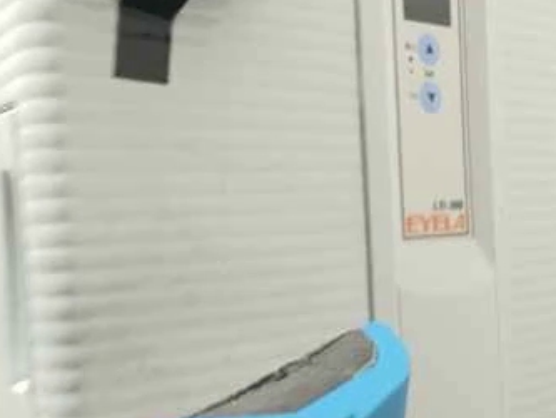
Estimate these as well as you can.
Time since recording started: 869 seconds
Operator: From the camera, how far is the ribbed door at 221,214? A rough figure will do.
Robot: Approximately 24 centimetres
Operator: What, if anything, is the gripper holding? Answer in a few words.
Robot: Nothing that can be seen
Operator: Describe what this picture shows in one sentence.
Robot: A close-up of a pale, ridged appliance with a narrow control panel on its right side, with a blue piece with a worn grey pad reaching in from the bottom and a black piece at the top.
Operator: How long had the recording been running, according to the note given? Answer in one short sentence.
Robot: The recording had been running for 869 seconds.
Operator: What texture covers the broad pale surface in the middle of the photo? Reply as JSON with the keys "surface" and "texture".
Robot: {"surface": "broad pale panel", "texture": "horizontal ridges"}
